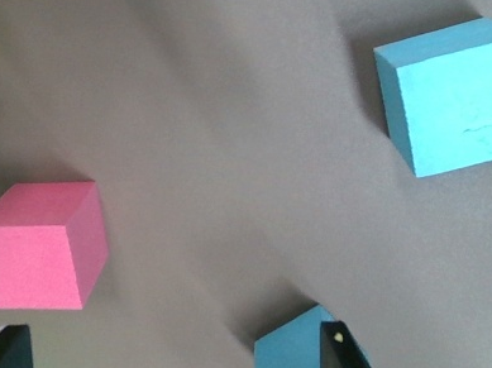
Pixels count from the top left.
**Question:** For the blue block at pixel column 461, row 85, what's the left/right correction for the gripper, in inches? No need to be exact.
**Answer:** 5 to the right

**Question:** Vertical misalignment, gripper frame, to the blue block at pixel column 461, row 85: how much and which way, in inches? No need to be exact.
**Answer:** 3 up

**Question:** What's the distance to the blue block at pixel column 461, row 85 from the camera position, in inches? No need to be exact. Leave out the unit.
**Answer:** 9

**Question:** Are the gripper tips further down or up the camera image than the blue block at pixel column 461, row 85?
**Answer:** down

